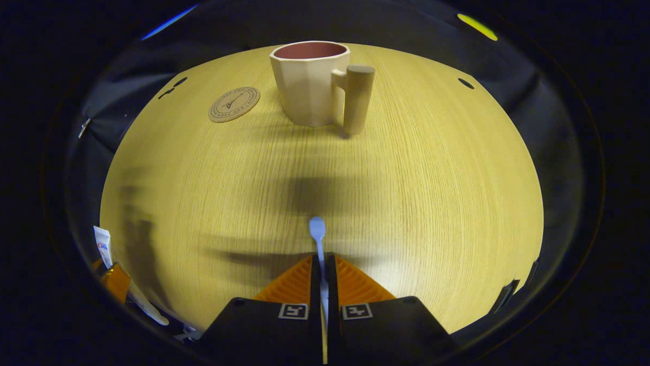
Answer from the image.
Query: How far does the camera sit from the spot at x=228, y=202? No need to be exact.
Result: 6 inches.
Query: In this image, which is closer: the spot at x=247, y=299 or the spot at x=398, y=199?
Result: The spot at x=247, y=299.
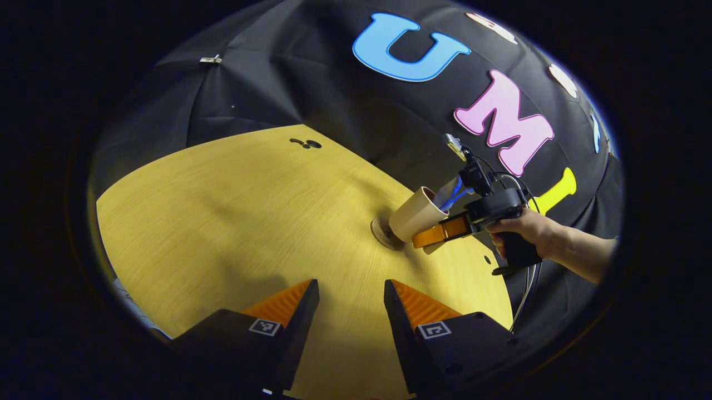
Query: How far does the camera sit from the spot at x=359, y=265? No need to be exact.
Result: 10 inches.
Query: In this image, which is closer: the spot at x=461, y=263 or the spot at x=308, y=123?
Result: The spot at x=461, y=263.
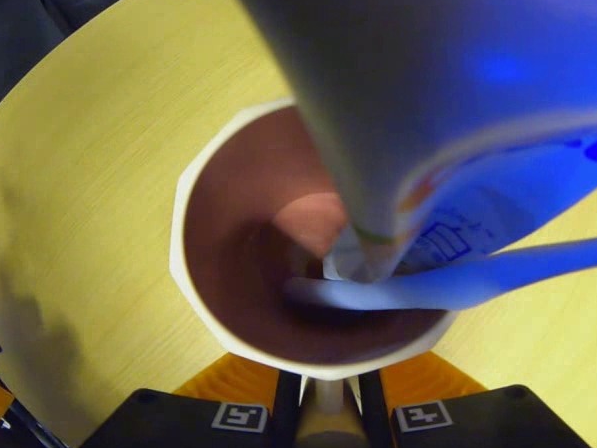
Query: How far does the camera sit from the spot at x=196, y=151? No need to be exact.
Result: 9 inches.
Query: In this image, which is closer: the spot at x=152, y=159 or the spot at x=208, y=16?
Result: The spot at x=152, y=159.
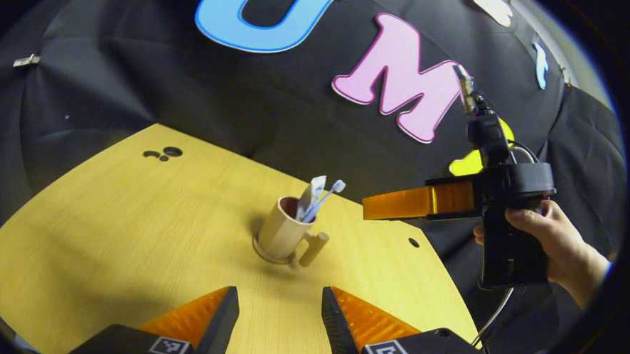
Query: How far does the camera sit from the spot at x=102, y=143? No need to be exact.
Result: 18 inches.
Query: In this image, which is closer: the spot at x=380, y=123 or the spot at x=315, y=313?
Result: The spot at x=315, y=313.
